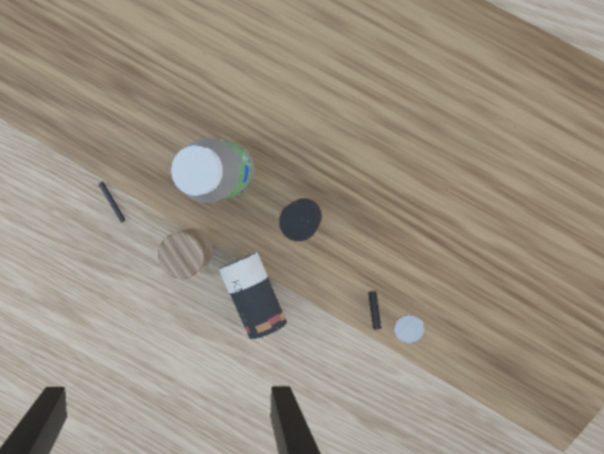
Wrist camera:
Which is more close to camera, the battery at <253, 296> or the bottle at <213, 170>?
the bottle

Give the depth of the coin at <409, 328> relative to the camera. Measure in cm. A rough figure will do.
about 44 cm

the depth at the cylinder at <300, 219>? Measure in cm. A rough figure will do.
about 39 cm

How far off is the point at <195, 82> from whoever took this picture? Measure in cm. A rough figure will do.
about 44 cm

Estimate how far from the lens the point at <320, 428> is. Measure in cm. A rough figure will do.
about 46 cm

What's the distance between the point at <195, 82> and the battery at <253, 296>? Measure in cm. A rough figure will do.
about 17 cm

